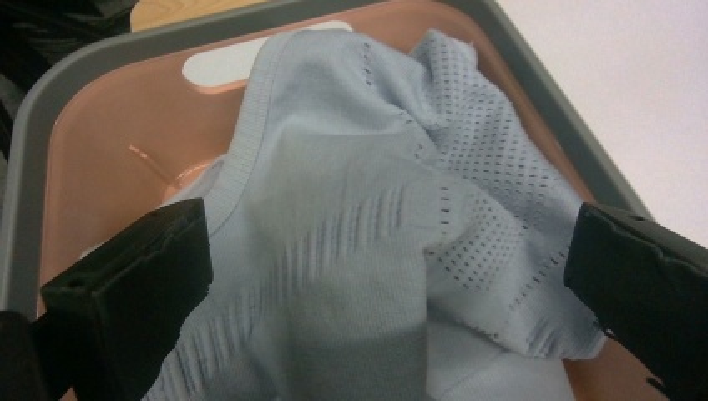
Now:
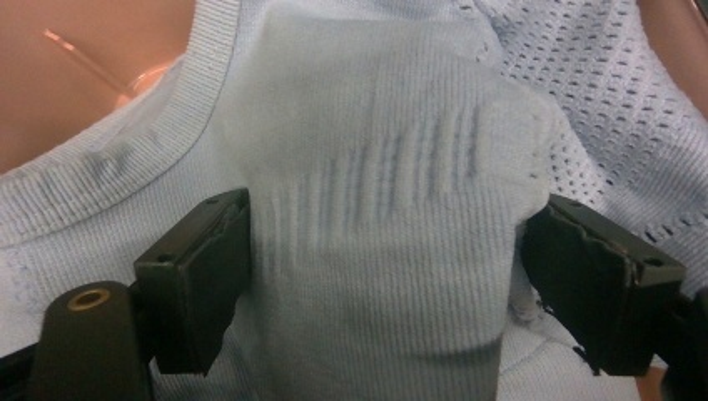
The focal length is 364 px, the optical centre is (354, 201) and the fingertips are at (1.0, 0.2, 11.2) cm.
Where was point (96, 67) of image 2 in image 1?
[158, 168]
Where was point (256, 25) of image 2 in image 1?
[275, 137]
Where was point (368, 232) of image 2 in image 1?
[343, 262]
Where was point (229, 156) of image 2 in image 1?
[256, 222]
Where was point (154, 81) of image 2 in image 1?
[197, 175]
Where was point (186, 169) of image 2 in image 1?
[225, 233]
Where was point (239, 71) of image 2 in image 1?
[262, 166]
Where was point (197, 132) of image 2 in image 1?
[232, 207]
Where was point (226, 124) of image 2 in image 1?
[253, 201]
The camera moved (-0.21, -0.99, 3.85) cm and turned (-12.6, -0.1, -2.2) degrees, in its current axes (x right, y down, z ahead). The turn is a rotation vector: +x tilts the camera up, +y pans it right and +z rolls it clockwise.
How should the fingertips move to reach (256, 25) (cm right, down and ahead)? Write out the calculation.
In image 1: (275, 137)
Lens distortion: small
Corrected for the turn = (275, 137) rotated by (12.6, 0.1, 2.2) degrees = (275, 46)
Disparity in y = 46 − 25 = 21 px
Pixels from centre = 46 − 201 = -155 px
Depth = (focal length × move down − pixels from centre × move ahead) ÷ disparity = (364 × (-0.99) − (-155) × 3.85) ÷ 21 = (-360.36 − (-596.75)) ÷ 21 = 236.39 ÷ 21 = 11.3 cm
Right of the camera = (x − centre x) × depth ÷ focal length = (256 − 354) × 11.3 ÷ 364 = -3.0 cm
Down from the camera = (y − centre y) × depth ÷ focal length = (25 − 201) × 11.3 ÷ 364 = -5.5 cm
Offset = (right, down, depth) − fingertips = (-3.0, -5.5, 11.3) − (1.0, 0.2, 11.2) = (-4.0, -5.7, 0.1) cm
Between the fingers? no
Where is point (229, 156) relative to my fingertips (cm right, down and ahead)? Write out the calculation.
In image 1: (256, 222)
Lens distortion: small
Corrected for the turn = (256, 222) rotated by (12.6, 0.1, 2.2) degrees = (256, 138)
Disparity in x = 256 − 229 = 27 px
Pixels from centre = 256 − 354 = -98 px
Depth = (focal length × move right − pixels from centre × move ahead) ÷ disparity = (364 × (-0.21) − (-98) × 3.85) ÷ 27 = (-76.44 − (-377.3)) ÷ 27 = 300.86 ÷ 27 = 11.1 cm
Right of the camera = (x − centre x) × depth ÷ focal length = (229 − 354) × 11.1 ÷ 364 = -3.8 cm
Down from the camera = (y − centre y) × depth ÷ focal length = (156 − 201) × 11.1 ÷ 364 = -1.4 cm
Offset = (right, down, depth) − fingertips = (-3.8, -1.4, 11.1) − (1.0, 0.2, 11.2) = (-4.8, -1.6, -0.1) cm
Between the fingers? maybe
